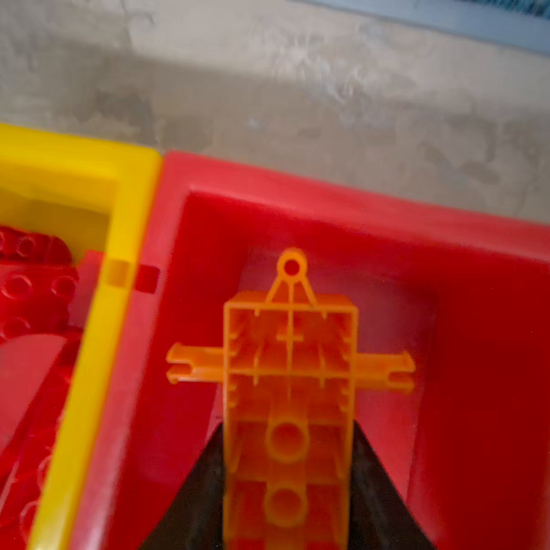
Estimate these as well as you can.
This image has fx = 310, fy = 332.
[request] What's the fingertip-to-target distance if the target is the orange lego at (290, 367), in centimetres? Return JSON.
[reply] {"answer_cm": 3.2}
